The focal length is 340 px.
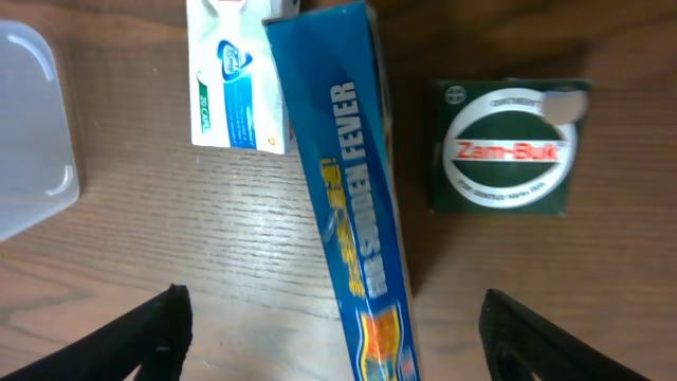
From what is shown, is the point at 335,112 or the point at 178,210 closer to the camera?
the point at 335,112

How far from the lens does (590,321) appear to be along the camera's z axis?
8.05 inches

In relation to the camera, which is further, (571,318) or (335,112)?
(571,318)

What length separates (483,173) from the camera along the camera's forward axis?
157 mm

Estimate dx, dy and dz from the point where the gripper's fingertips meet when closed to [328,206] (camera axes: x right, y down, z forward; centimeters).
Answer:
(-0.2, -3.0, -0.6)

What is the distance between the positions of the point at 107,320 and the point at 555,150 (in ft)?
1.085

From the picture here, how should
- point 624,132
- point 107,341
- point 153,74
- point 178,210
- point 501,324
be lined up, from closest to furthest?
point 107,341 < point 501,324 < point 624,132 < point 153,74 < point 178,210

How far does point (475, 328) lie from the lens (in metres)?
0.220

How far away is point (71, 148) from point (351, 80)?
22.4 cm

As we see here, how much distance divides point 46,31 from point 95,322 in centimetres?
21.8

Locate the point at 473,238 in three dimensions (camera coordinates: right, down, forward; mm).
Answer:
(80, 29, 198)

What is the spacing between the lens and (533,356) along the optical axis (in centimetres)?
7.2

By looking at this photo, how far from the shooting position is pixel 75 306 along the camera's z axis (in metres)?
0.275

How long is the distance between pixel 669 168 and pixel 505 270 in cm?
9.3

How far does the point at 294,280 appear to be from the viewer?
0.753 ft

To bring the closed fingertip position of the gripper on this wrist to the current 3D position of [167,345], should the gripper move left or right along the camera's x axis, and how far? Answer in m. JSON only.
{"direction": "left", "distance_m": 0.041}

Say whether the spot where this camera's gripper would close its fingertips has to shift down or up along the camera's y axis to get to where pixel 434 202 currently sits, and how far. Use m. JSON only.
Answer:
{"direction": "up", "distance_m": 0.028}

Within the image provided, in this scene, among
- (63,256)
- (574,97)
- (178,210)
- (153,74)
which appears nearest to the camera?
(574,97)

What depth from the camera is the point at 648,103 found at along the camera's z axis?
0.160 m

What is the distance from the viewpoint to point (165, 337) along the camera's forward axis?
0.081 m

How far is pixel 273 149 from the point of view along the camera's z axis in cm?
16.7

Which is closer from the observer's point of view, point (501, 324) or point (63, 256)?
point (501, 324)

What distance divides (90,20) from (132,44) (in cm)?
2.7

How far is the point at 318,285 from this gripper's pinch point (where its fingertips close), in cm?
13.6

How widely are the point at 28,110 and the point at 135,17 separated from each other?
101 millimetres

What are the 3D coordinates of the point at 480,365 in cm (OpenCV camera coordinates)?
(9.8, 11.9, 22.9)

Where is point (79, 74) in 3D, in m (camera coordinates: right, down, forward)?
(-0.152, -0.068, 0.202)
